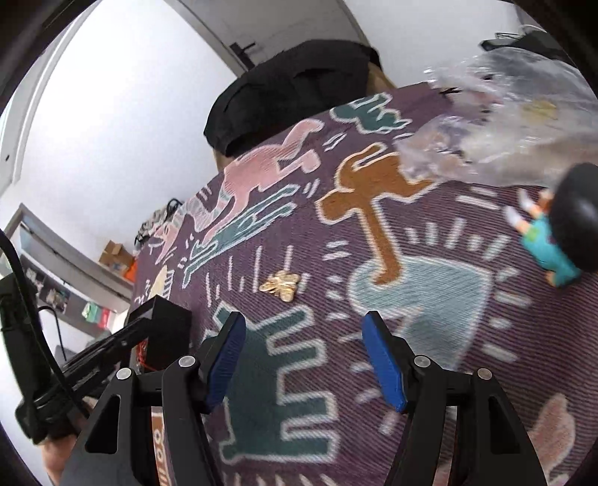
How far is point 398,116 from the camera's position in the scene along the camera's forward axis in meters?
0.271

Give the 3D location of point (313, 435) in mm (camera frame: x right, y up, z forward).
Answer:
(8, -130, 131)

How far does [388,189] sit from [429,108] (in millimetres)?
180

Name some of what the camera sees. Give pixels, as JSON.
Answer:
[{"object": "crumpled clear plastic bag", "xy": [504, 131]}]

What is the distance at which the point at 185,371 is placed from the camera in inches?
2.67

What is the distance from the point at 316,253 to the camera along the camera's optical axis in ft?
0.733

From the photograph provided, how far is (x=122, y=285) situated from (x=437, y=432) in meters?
3.048

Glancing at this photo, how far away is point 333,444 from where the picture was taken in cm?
12.0

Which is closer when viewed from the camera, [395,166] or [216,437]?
[216,437]

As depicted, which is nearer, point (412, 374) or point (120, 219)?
point (412, 374)

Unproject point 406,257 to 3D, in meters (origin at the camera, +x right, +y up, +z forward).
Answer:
(0.083, 0.000, 0.171)

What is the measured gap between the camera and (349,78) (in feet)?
1.255

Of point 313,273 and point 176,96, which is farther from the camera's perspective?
point 176,96

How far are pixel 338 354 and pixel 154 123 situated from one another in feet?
5.989

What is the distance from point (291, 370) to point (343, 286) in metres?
0.082

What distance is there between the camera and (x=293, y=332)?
19.1cm

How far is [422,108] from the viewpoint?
25.4 centimetres

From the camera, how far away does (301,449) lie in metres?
0.128
